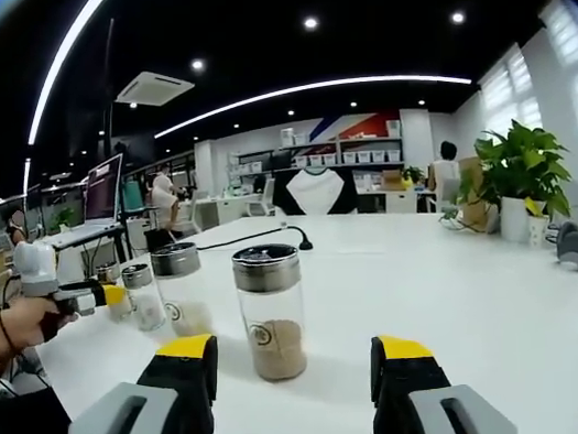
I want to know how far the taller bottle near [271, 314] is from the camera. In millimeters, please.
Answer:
165 mm
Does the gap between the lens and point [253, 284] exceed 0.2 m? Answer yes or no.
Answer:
no
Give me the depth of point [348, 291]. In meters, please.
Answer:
0.347 m
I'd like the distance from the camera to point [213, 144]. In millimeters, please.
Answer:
5790 mm
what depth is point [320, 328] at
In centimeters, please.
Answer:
25.8 cm
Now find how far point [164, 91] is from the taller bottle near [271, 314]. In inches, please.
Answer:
140.3 in
